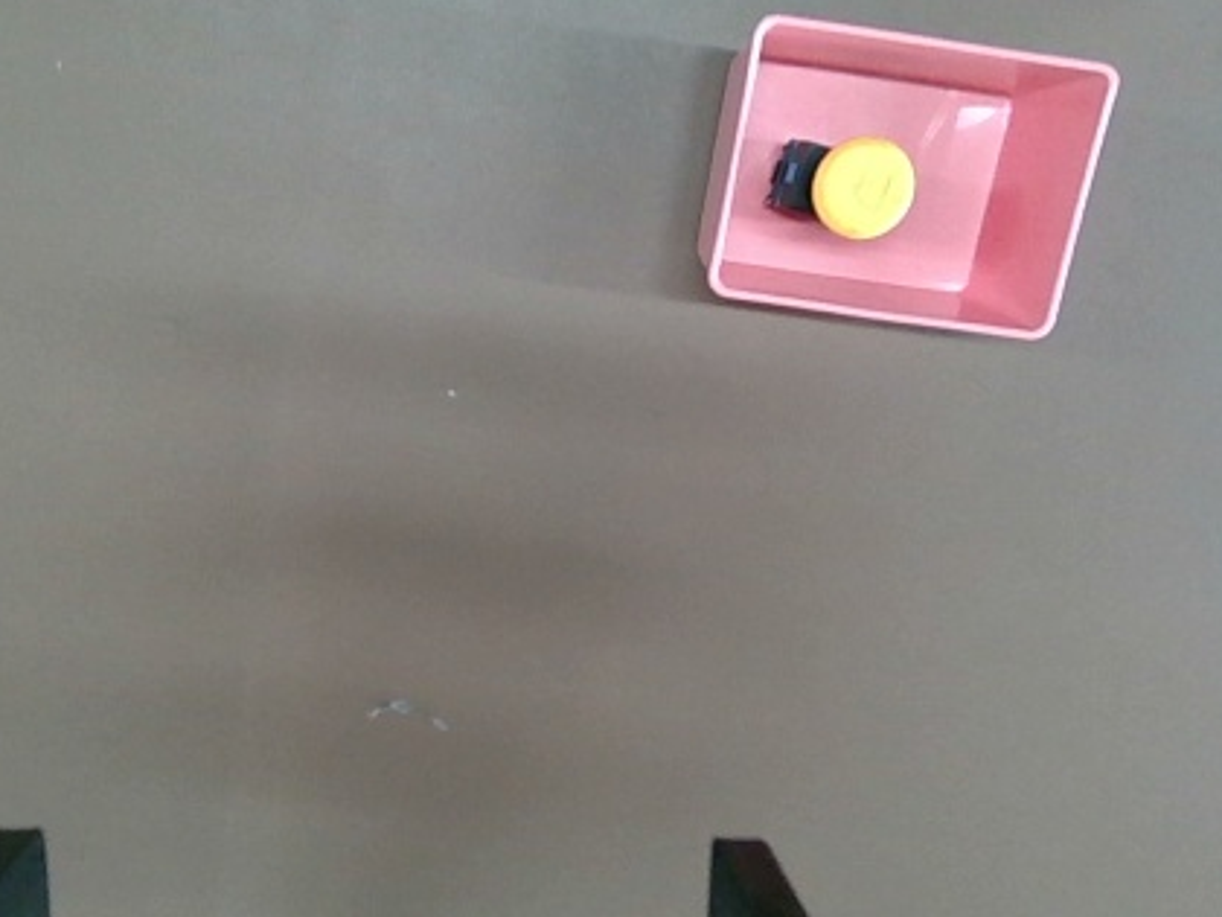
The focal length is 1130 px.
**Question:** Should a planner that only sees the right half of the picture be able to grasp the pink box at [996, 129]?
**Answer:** yes

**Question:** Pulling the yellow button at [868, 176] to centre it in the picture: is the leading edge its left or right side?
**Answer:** left

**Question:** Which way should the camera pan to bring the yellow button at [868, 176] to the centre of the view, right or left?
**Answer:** right

